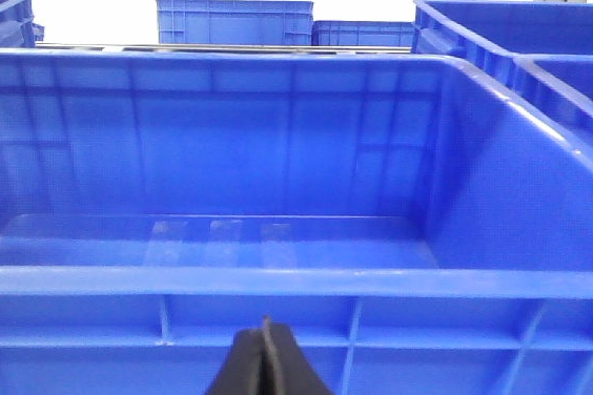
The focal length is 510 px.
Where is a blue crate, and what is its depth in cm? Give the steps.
Location: (187, 21)
Endpoints: (157, 21), (311, 23)
Size in the image = sqrt((311 - 157)^2 + (23 - 21)^2) = 154 px
Real size: about 34.3 cm
Distance = focal length * real size / size in the image = 510 * 34.3 / 154 = 113.6 cm
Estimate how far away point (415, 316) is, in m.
0.177
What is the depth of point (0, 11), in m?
0.568
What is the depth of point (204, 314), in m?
0.175
